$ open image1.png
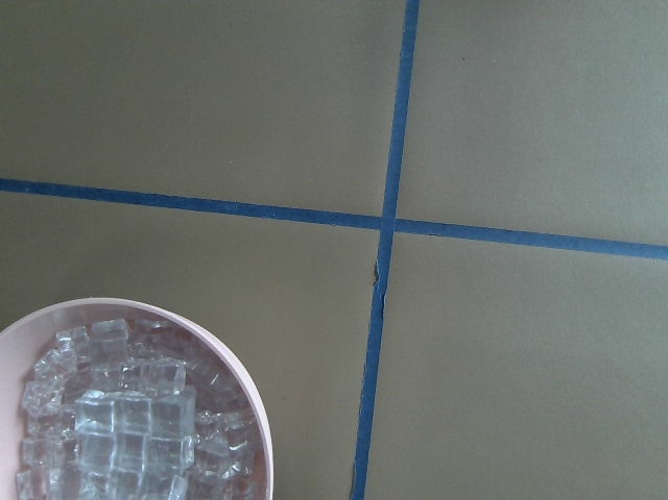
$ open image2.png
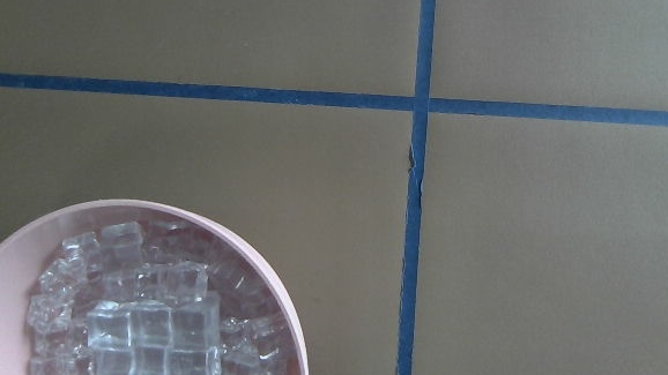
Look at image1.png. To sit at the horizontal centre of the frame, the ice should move right.
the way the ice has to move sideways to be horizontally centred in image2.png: right.
